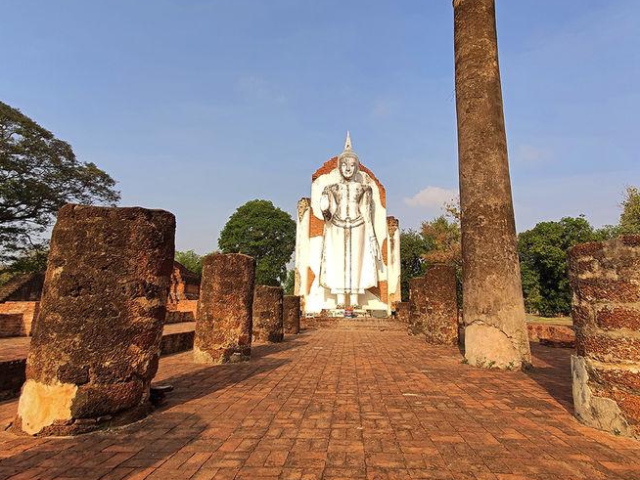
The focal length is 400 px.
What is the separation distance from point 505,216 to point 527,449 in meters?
4.93

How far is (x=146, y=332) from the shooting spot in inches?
178

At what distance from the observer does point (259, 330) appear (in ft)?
39.2

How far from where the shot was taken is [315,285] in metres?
30.1

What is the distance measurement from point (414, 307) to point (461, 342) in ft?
14.2

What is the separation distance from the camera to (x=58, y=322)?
13.6 feet

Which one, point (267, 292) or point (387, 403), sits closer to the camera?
point (387, 403)

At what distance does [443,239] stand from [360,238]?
1051 cm

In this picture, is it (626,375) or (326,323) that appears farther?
(326,323)

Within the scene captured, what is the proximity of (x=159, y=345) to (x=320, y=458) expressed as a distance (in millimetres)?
2400

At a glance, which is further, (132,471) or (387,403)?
(387,403)

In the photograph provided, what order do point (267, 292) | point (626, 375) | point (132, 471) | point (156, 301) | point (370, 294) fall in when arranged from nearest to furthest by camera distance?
point (132, 471)
point (626, 375)
point (156, 301)
point (267, 292)
point (370, 294)

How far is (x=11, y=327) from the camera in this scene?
12245 mm

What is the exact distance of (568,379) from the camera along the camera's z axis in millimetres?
6129

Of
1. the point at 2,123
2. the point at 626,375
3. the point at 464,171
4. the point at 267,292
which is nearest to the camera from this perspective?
the point at 626,375

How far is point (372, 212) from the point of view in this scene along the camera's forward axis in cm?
3022

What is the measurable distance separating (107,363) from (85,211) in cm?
156

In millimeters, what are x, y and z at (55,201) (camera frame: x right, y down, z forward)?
(-13860, -2040, 22008)

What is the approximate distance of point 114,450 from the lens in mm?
3549

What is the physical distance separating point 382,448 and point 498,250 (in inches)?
197

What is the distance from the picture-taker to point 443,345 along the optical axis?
36.0 feet

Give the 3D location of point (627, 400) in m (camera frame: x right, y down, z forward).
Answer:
(2.88, 1.50, 3.70)

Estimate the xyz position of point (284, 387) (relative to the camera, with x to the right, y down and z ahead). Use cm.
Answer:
(-48, 205, 577)
